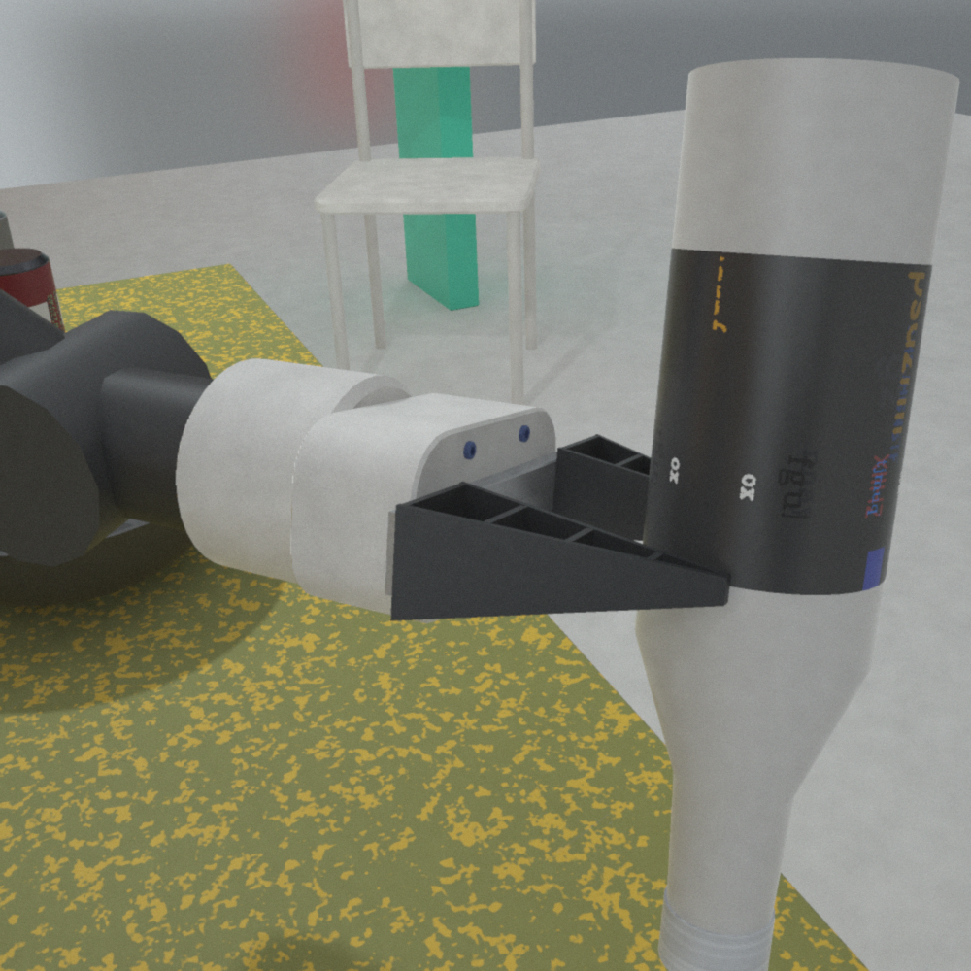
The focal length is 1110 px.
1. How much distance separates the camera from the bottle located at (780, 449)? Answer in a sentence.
The estimated depth of the bottle located at (780, 449) from the camera is 0.25 metres.
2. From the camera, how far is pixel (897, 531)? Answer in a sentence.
From the look of it, pixel (897, 531) is 1.89 metres from the camera.
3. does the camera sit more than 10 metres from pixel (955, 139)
No
